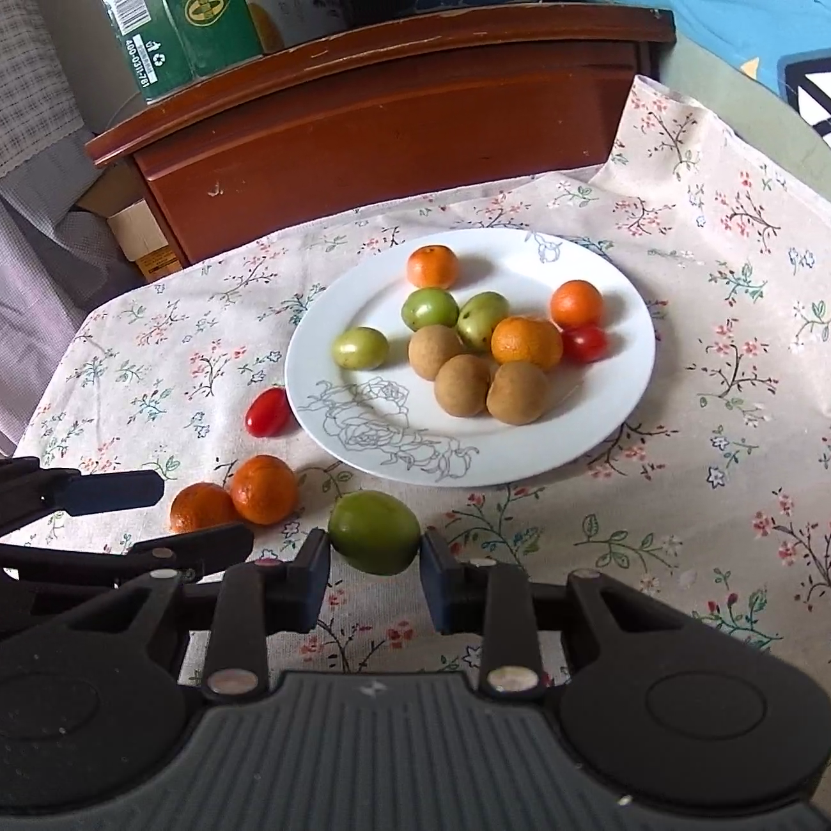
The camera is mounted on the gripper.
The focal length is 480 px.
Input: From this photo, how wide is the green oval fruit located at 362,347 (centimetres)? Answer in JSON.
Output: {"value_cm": 3.2}
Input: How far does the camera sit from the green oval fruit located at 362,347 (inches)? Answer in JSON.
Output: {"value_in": 9.8}
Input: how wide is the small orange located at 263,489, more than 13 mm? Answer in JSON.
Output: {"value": true}
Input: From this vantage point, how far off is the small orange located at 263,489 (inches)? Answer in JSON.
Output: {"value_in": 8.2}
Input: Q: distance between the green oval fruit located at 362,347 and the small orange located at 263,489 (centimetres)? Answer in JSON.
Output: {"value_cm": 9.2}
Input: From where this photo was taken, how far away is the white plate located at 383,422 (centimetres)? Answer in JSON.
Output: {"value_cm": 23.3}
